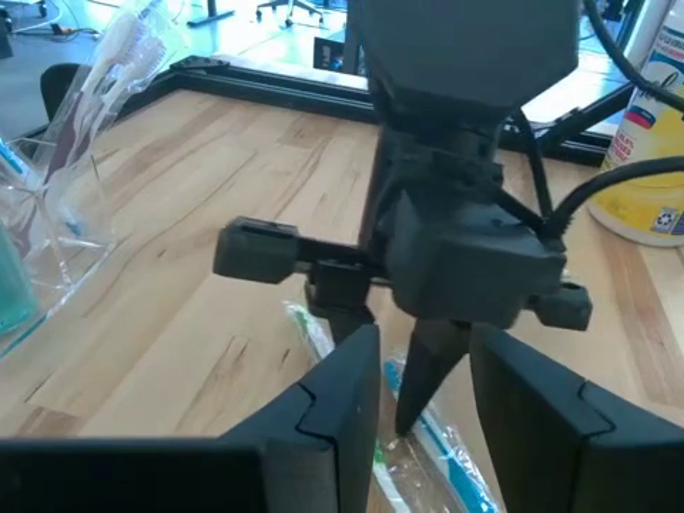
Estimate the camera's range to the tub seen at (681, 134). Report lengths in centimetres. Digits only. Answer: 35.3
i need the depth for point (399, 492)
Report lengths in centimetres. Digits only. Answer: 22.7
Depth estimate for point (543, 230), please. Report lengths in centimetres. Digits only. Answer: 16.4
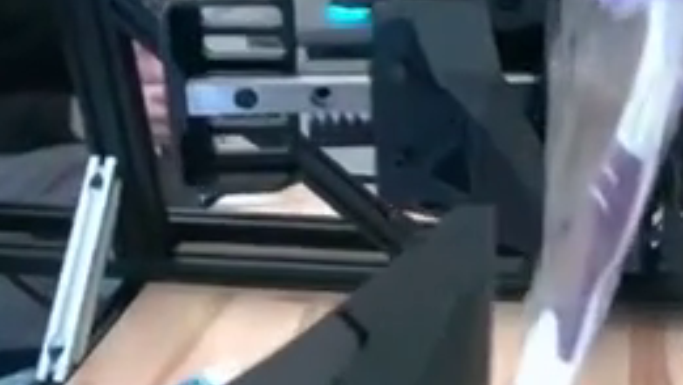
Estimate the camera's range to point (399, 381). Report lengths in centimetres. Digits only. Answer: 6.5
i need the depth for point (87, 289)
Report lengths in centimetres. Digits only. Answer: 63.4
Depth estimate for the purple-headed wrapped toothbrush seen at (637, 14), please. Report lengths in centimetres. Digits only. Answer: 9.2
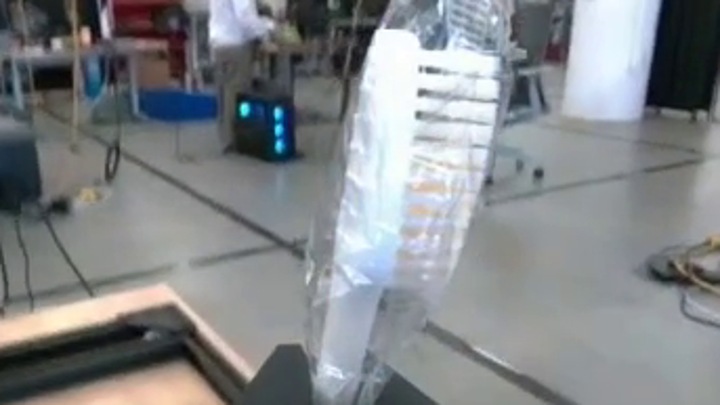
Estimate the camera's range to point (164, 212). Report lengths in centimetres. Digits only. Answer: 383.4
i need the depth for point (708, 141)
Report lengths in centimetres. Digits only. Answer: 569.8
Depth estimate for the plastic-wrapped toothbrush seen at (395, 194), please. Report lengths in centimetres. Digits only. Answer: 8.0
